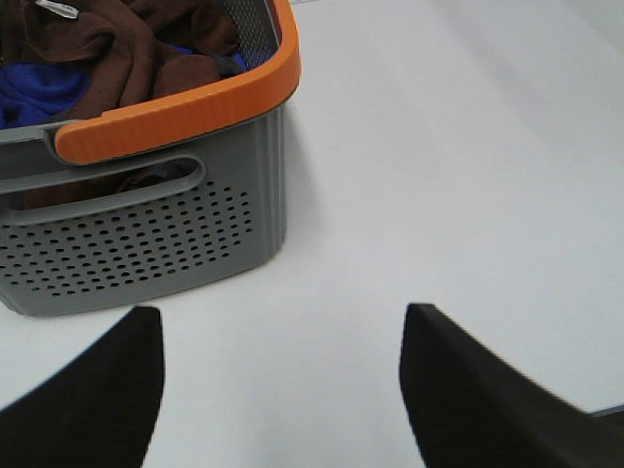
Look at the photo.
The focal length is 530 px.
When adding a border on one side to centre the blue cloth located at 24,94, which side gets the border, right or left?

left

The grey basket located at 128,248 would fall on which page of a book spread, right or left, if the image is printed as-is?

left

